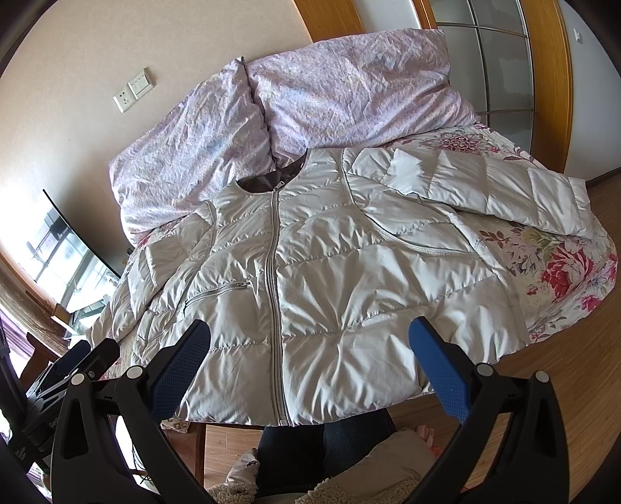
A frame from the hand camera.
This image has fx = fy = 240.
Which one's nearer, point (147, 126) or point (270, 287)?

point (270, 287)

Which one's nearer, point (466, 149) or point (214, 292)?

point (214, 292)

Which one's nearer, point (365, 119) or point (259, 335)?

point (259, 335)

